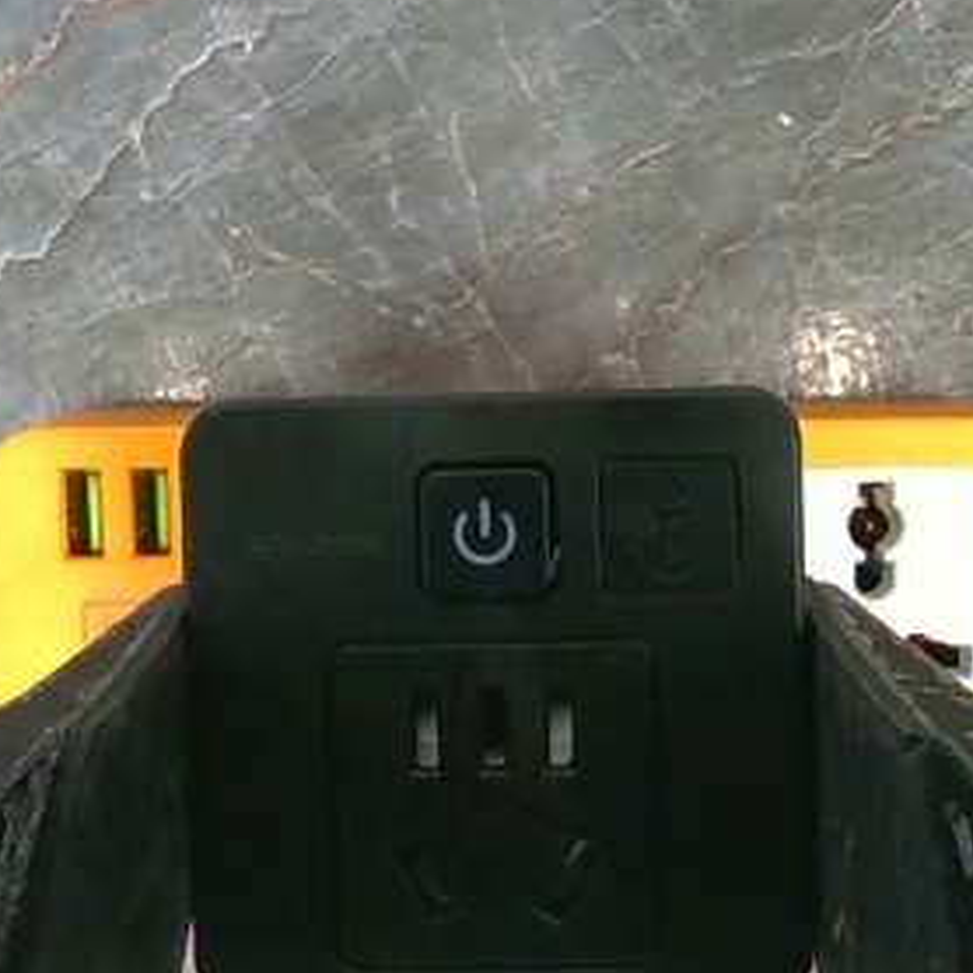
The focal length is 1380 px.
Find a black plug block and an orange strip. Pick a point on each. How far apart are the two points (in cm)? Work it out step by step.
Black plug block: pixel (540, 922), depth ≈ 12.8 cm
Orange strip: pixel (57, 607), depth ≈ 18.8 cm
Difference in the image plane ≈ 6.9 cm
Depth difference = 18.8 - 12.8 = 6.0 cm
Total distance = sqrt(difference in the image plane^2 + depth difference^2) = sqrt(6.9^2 + 6.0^2) = 9.1 cm
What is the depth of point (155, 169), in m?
0.22
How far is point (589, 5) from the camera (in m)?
0.22
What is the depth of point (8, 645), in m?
0.19
